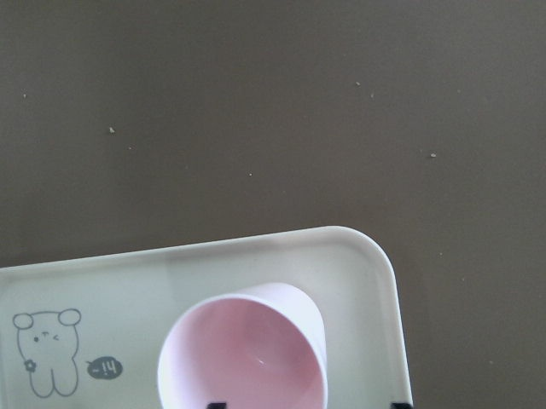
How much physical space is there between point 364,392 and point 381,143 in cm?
15.1

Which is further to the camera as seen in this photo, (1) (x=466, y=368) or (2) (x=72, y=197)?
(2) (x=72, y=197)

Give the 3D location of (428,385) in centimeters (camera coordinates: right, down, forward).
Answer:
(9.1, 10.7, 23.2)

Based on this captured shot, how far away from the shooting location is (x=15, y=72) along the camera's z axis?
299 millimetres

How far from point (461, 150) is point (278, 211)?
0.11 metres

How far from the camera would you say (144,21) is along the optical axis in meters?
0.27

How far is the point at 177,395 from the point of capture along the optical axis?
18.5 centimetres

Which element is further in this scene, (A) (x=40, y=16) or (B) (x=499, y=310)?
(A) (x=40, y=16)

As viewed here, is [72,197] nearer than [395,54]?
No

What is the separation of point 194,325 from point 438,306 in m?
0.14

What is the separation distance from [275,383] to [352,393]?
1.87 inches

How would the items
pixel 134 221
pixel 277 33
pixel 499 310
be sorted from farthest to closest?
1. pixel 134 221
2. pixel 277 33
3. pixel 499 310

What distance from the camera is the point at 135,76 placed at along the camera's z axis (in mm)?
276

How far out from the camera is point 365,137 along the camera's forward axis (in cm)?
24.0

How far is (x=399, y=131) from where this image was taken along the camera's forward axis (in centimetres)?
23.5

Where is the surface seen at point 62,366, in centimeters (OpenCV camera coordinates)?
(-15.4, 11.9, 28.6)

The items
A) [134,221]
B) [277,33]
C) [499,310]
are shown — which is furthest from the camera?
[134,221]

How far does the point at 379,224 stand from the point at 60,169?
22.9 centimetres

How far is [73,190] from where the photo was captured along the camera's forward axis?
28.7 centimetres

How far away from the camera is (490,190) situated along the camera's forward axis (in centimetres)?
22.4

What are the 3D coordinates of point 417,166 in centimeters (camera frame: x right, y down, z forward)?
(8.5, -2.2, 23.3)

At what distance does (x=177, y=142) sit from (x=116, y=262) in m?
0.09

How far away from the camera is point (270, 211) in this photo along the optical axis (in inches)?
9.97
